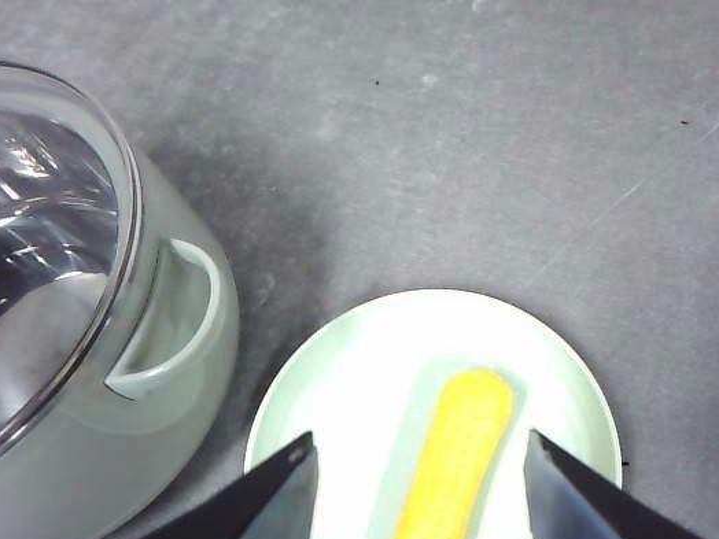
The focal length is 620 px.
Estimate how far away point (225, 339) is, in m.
0.333
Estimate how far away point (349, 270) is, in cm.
41.1
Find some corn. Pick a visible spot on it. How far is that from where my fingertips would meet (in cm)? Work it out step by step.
Where the fingertips would meet: at (422, 446), depth ~ 13.4 cm
Corn: at (474, 405), depth ~ 32.3 cm
Ahead = object depth - fingertip depth = 32.3 - 13.4 = 18.9 cm
Right of the fingertips ~ 2.7 cm
Down from the fingertips ~ 1.5 cm
Straight-line distance = sqrt(ahead**2 + right**2 + down**2) = sqrt(18.9**2 + 2.7**2 + 1.5**2) = 19.2 cm
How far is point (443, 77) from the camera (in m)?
0.472
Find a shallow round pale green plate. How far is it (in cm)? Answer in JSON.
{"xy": [361, 384], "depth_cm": 36.9}
